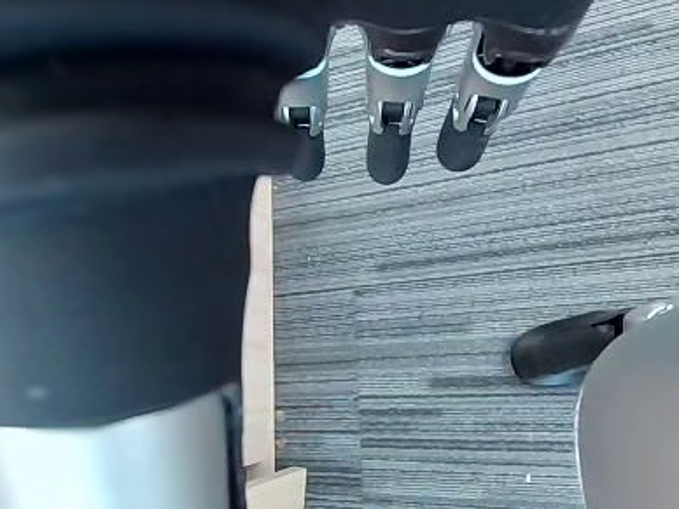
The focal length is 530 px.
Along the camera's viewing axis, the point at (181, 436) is 0.06 metres out.
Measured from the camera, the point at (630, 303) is 0.57 metres away.
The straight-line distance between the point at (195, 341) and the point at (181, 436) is 0.01 metres.
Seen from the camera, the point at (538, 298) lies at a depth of 0.60 metres.
